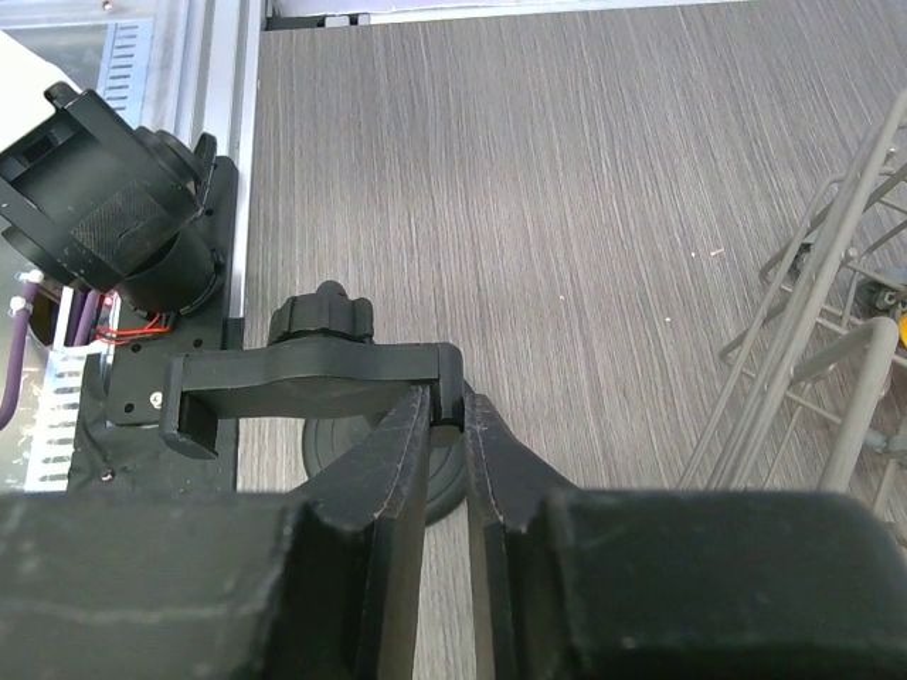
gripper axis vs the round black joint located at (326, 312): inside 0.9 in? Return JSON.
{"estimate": false}
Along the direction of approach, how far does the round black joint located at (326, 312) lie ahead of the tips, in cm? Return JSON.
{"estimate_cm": 1.9}
